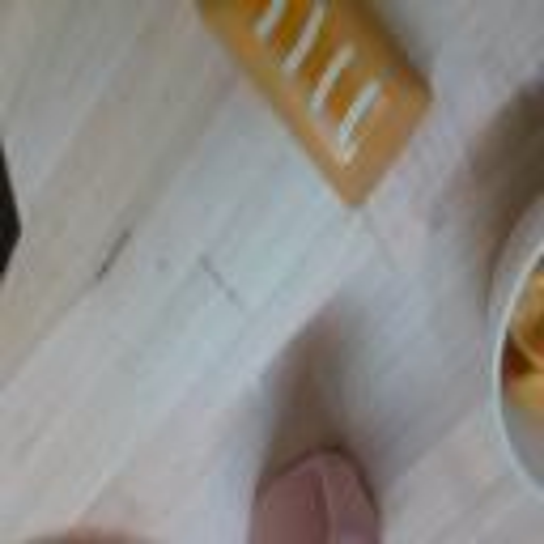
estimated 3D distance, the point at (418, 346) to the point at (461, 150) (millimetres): 76
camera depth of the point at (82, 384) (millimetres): 293
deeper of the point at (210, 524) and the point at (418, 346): point at (210, 524)
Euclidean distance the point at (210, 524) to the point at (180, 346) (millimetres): 91
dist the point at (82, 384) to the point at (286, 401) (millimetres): 113
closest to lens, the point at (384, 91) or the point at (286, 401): point at (384, 91)
